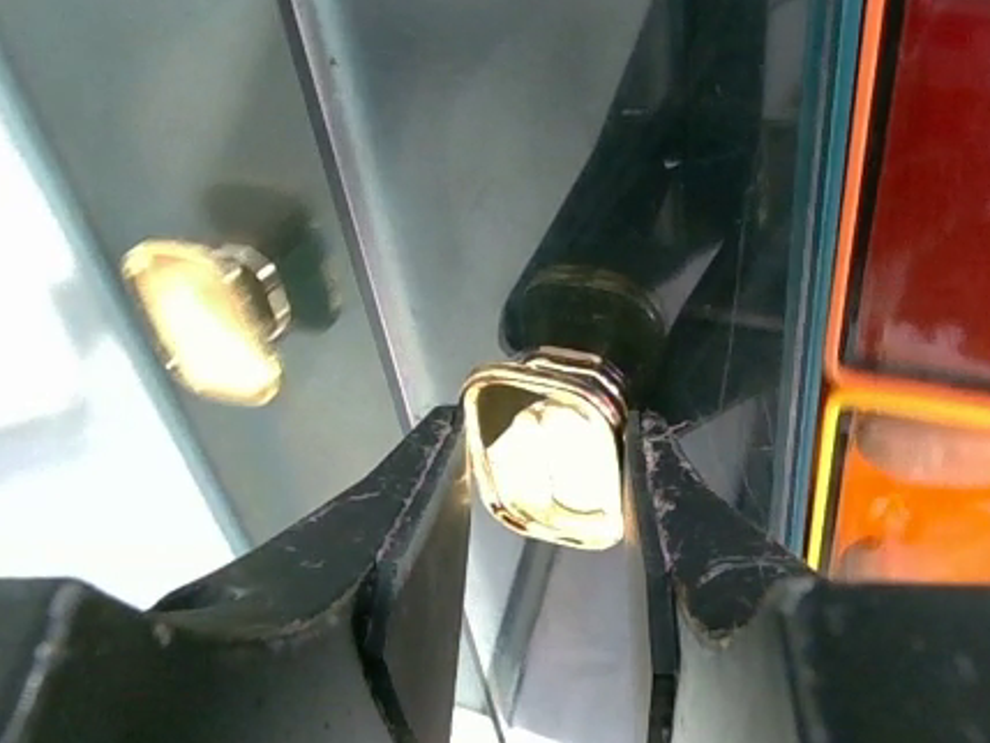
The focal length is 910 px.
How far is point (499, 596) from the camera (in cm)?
22.5
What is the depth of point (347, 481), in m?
0.225
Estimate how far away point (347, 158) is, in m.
0.153
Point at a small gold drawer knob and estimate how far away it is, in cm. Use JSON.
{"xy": [218, 310], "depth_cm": 17.5}
